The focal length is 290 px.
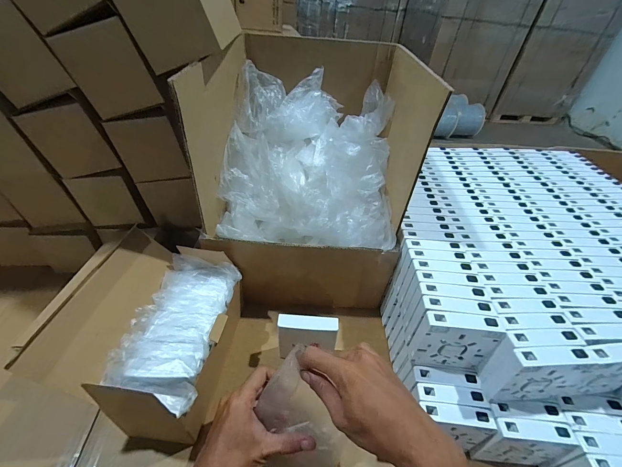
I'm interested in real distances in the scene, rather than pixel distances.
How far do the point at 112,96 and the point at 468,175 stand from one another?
2.068 ft

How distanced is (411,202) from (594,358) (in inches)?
11.86

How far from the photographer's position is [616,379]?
346 millimetres

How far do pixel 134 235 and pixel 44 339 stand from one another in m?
0.161

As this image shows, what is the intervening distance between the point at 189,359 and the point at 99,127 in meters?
0.333

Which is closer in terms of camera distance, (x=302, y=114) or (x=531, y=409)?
(x=531, y=409)

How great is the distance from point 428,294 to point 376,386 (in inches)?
5.55

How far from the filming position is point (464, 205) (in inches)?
20.34

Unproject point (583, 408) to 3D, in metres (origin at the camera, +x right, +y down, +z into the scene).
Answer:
(0.332, 0.213, 0.354)

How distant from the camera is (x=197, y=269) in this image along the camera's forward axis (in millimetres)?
456

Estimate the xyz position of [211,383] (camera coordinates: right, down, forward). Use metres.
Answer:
(-0.145, 0.218, 0.423)

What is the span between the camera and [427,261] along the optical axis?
40.4 centimetres

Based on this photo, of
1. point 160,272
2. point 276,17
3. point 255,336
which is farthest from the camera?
point 276,17

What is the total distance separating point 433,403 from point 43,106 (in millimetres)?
608

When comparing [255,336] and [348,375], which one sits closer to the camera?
[348,375]

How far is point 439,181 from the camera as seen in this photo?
1.891 ft

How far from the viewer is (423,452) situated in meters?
0.239

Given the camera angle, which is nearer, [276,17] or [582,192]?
[582,192]

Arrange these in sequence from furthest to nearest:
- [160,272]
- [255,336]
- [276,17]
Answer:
[276,17] → [255,336] → [160,272]

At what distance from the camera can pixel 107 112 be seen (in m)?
0.395

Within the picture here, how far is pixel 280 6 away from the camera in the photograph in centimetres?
223.6

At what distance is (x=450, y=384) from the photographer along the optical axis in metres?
0.363

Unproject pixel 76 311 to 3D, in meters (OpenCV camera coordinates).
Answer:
(-0.265, 0.088, 0.327)
